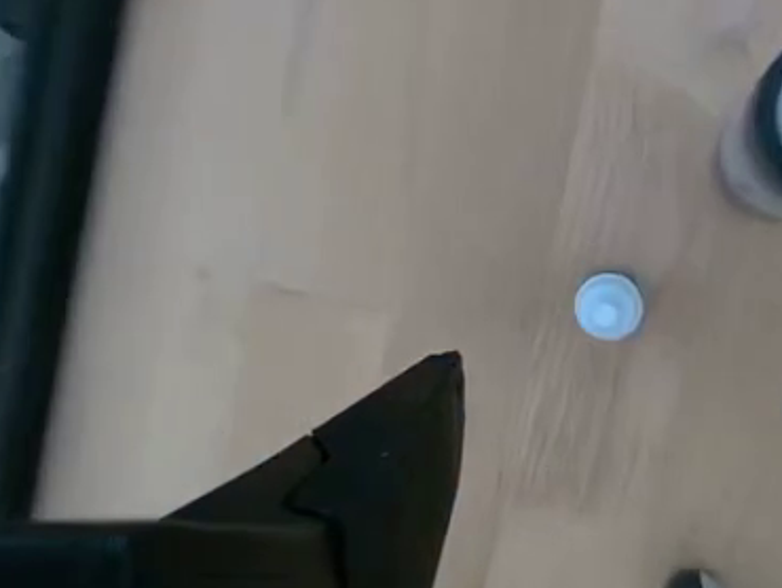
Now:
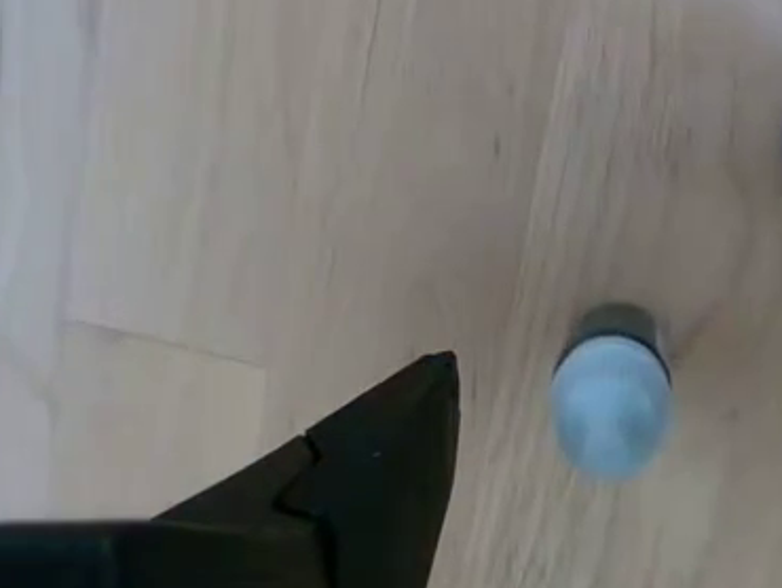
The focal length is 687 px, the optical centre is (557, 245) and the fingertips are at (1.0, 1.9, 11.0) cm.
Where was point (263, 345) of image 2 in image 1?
[385, 295]
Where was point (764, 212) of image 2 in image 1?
[702, 209]
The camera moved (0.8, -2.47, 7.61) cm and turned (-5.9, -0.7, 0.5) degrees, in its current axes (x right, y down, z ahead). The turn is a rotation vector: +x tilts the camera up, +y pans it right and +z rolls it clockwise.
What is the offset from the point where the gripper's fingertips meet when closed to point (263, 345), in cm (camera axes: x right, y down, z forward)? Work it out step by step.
In image 1: (385, 295)
Lens distortion: small
Without the rotation = (385, 295) rotated by (5.9, 0.7, -0.5) degrees = (394, 226)
Parallax in x = 394 - 263 = 131 px
Pixels from centre = 394 - 557 = -163 px
Depth = (focal length · move right - pixels from centre · move ahead) / parallax = (687 · 0.8 - (-163) · 7.61) / 131 = (549.6 - (-1240.43)) / 131 = 1790.03 / 131 = 13.7 cm
Right of the camera = (x - centre x) · depth / focal length = (263 - 557) · 13.7 / 687 = -5.9 cm
Down from the camera = (y - centre y) · depth / focal length = (345 - 245) · 13.7 / 687 = 2.0 cm
Offset = (right, down, depth) - fingertips = (-5.9, 2.0, 13.7) - (1.0, 1.9, 11.0) = (-6.9, 0.1, 2.7) cm
Between the fingers? no
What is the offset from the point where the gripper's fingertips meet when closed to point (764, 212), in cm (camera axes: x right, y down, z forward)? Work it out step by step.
In image 1: (702, 209)
Lens distortion: small
Without the rotation = (702, 209) rotated by (5.9, 0.7, -0.5) degrees = (712, 136)
Parallax in y = 136 - 212 = -76 px
Pixels from centre = 136 - 245 = -109 px
Depth = (focal length · move down - pixels from centre · move ahead) / parallax = (687 · (-2.47) - (-109) · 7.61) / (-76) = (-1696.89 - (-829.49)) / (-76) = -867.4 / (-76) = 11.4 cm
Right of the camera = (x - centre x) · depth / focal length = (764 - 557) · 11.4 / 687 = 3.4 cm
Down from the camera = (y - centre y) · depth / focal length = (212 - 245) · 11.4 / 687 = -0.5 cm
Offset = (right, down, depth) - fingertips = (3.4, -0.5, 11.4) - (1.0, 1.9, 11.0) = (2.4, -2.4, 0.4) cm
Between the fingers? no
